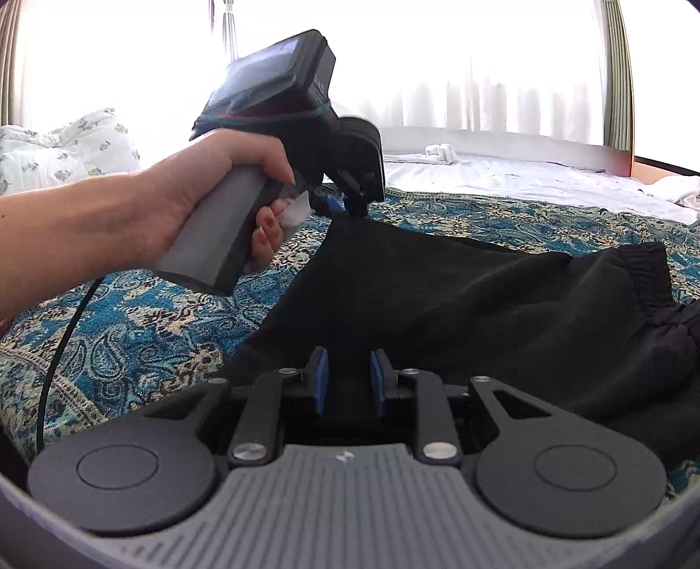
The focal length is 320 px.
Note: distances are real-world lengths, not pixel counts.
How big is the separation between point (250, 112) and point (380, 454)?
0.187 m

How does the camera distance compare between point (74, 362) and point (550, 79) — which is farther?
point (550, 79)

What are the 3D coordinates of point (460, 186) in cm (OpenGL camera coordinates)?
(26.8, 21.6, -71.3)

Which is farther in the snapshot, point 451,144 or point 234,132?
point 451,144

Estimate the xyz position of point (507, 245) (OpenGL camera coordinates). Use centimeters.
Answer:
(17.9, 3.6, -33.1)

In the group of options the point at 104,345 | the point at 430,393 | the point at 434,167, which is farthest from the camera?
the point at 434,167

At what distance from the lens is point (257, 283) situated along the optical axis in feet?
0.889

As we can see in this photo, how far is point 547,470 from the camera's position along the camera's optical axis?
0.044m

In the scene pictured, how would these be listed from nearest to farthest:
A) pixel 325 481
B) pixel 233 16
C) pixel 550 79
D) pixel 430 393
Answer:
pixel 325 481 < pixel 430 393 < pixel 550 79 < pixel 233 16

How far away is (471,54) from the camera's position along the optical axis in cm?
128.5

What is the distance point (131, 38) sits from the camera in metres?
1.083

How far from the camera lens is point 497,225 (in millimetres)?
401

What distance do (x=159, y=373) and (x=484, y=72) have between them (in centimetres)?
179.3

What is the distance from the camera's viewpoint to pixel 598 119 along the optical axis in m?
1.192

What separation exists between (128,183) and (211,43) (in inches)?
79.71

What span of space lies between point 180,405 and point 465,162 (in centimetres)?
136.8

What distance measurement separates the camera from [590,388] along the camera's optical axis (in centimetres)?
12.2

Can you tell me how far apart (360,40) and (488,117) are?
0.792 m

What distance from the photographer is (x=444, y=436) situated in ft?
0.199

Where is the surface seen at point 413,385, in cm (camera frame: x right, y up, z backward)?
(2.0, -3.1, -9.1)

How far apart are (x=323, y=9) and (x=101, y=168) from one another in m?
1.529

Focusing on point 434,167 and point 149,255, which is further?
point 434,167

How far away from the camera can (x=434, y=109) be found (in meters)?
1.486
